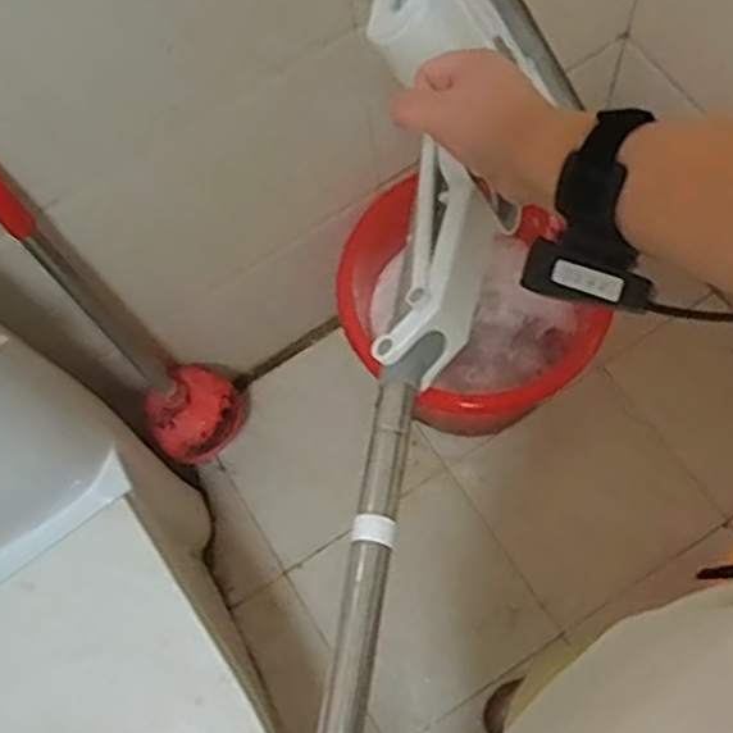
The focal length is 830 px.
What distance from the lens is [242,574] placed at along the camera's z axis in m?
1.307

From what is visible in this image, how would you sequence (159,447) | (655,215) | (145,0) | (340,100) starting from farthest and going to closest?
(159,447) → (340,100) → (145,0) → (655,215)

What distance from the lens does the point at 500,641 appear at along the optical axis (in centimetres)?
125.3

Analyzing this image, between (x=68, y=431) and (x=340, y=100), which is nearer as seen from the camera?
(x=68, y=431)

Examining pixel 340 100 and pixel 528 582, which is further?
pixel 528 582

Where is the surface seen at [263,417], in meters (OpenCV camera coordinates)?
(-0.170, 0.084, 1.369)

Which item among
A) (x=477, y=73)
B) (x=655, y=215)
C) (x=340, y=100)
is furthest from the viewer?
(x=340, y=100)

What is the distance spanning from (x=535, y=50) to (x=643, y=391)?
2.587 ft

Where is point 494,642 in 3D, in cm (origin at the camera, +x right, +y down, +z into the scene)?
(19.5, 42.3, 125.4)

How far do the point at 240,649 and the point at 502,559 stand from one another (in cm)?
42.7

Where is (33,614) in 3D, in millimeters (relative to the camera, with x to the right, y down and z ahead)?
(-341, 255, 842)

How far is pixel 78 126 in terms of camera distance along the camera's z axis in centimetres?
79.5

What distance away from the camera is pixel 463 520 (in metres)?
1.304

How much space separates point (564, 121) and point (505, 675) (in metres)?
1.001

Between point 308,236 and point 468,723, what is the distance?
0.768m

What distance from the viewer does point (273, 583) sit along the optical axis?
130.4 cm

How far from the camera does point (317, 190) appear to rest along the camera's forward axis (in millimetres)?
1140

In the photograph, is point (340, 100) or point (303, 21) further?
point (340, 100)

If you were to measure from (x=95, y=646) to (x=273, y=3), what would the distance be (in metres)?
0.670

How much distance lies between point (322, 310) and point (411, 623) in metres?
0.512

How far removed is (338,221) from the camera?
1.202 metres

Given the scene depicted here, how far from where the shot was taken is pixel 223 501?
1.337 meters

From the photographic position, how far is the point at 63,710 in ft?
2.644
